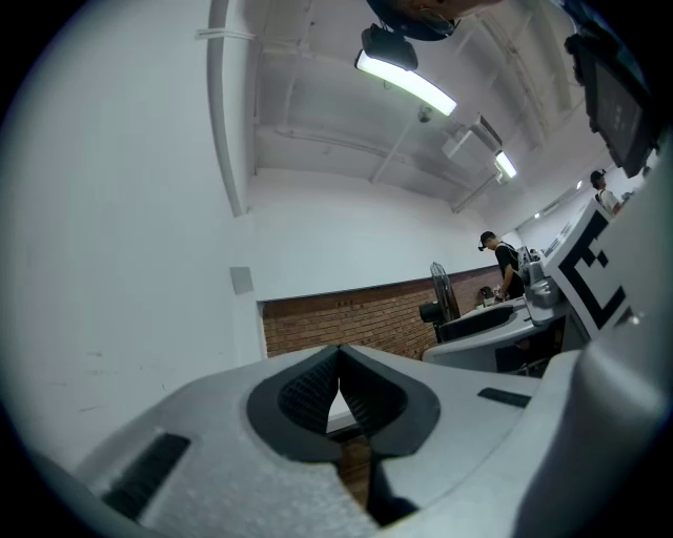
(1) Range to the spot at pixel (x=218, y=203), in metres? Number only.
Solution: 0.83
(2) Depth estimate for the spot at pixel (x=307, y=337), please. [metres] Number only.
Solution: 1.36
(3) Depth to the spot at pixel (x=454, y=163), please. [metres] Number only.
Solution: 2.27
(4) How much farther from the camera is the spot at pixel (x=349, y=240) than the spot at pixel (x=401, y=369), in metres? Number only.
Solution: 1.67
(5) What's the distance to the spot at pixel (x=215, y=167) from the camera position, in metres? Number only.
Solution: 0.71
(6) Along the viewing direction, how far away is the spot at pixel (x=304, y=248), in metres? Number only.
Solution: 1.52
